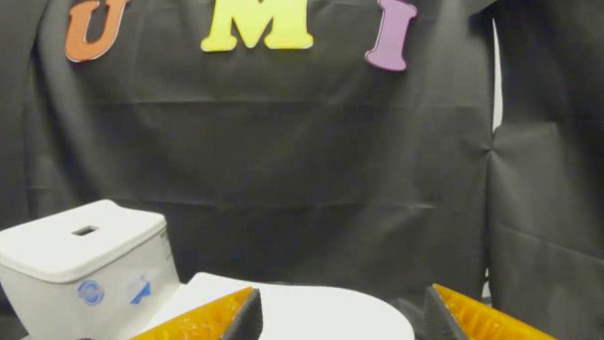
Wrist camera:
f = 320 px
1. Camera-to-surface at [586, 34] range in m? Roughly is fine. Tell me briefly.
About 0.43 metres from the camera.
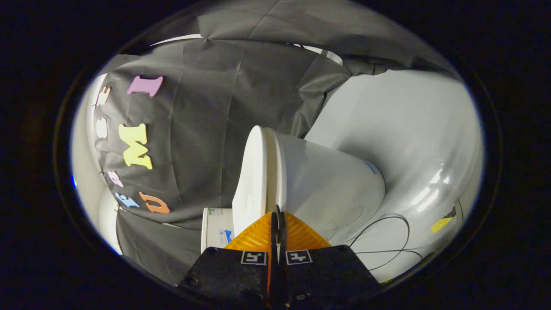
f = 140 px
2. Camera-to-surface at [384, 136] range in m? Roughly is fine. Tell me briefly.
About 0.41 metres from the camera.
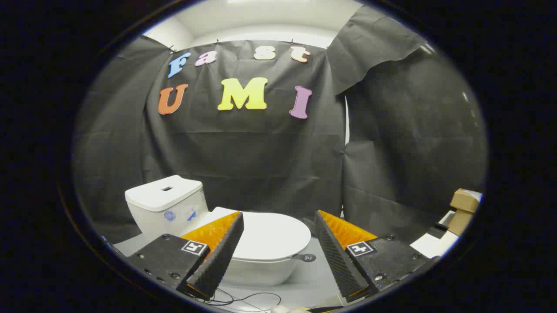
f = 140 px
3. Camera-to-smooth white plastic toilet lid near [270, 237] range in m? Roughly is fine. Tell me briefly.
About 0.43 metres from the camera.
